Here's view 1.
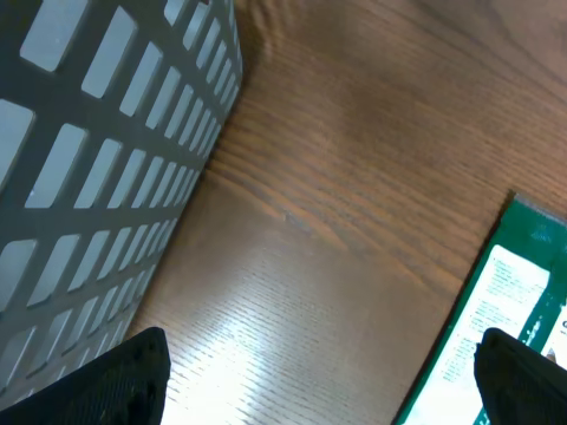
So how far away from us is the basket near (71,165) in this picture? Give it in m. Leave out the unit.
0.124
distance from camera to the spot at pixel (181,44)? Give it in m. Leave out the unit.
0.158
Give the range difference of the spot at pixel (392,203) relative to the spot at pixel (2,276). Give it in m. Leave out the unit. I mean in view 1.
0.200
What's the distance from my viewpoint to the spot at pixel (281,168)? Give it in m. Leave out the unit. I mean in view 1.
0.326
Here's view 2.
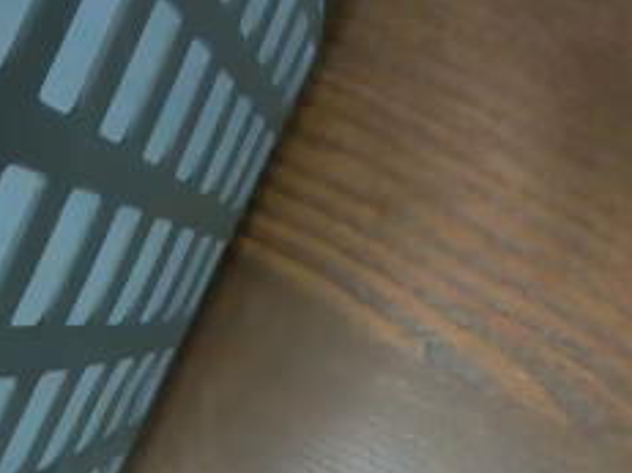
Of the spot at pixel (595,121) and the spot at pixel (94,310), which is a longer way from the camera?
spot at pixel (595,121)
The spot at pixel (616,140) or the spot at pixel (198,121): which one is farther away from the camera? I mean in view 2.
spot at pixel (616,140)
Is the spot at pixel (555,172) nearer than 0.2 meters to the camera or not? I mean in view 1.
no
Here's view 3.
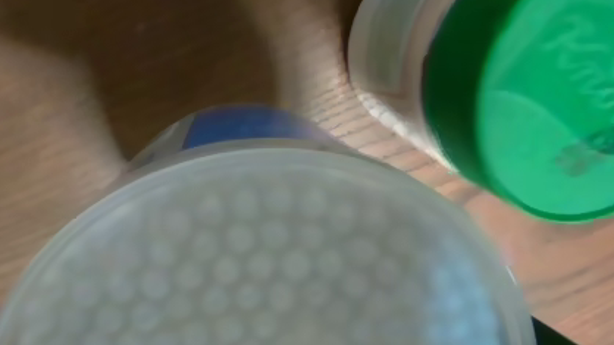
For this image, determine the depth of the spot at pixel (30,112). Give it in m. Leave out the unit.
0.154
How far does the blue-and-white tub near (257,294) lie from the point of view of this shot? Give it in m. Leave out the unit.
0.069
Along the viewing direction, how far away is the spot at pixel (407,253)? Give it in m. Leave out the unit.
0.071
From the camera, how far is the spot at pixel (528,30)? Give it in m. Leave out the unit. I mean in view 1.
0.311
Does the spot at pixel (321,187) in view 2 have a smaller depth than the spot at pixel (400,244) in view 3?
no
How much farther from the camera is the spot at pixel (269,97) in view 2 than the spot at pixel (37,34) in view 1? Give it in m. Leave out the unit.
0.179
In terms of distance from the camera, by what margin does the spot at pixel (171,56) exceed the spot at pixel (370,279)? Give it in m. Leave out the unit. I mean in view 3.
0.090
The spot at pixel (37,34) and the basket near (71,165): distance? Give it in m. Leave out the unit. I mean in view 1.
0.043
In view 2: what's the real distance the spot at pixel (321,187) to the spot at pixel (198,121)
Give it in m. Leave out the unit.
0.126
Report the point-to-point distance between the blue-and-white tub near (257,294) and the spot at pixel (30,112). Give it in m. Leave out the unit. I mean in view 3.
0.128
